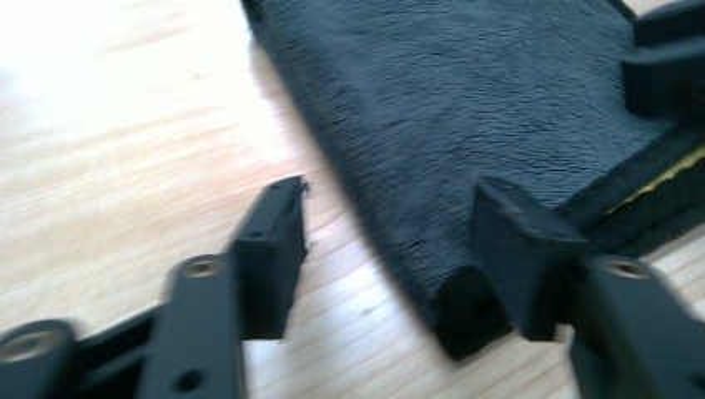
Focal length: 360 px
Q: Does the camera see the towel at pixel (464,92) at a greater distance than the surface at (177,321)? (yes/no)
A: Yes.
Q: How far from the camera would you say the surface at (330,366) is? In inches, please. A rough figure will do. Reply in plain English.
A: The surface at (330,366) appears at a camera distance of 4 in.
Q: What is the depth value of the surface at (273,326)? In inches, please. A rough figure will do. Reply in plain English.
A: The z-distance from the camera to the surface at (273,326) is 3 in.
Q: Estimate the true distance between the surface at (150,208) and the surface at (140,75). In inches, please. A rough figure will do. Reply in plain English.
A: The estimated distance from the surface at (140,75) to the surface at (150,208) is 3 in.
Q: I'd like to know the distance between the towel at pixel (464,92) and the surface at (330,366). In inches, please. A rough figure will do. Reply in plain English.
A: The 3D distance between the towel at pixel (464,92) and the surface at (330,366) comes to 4 in.
Q: Tell me how far into the scene the surface at (150,208) sits, measured from the camera. In inches, please. A rough figure will do. Reply in plain English.
A: The surface at (150,208) sits 5 in from the camera.
Q: For this image, determine the depth of the surface at (426,17). In inches, please. A rough figure will do. Reply in plain English.
A: The surface at (426,17) lies at roughly 7 in from the camera.
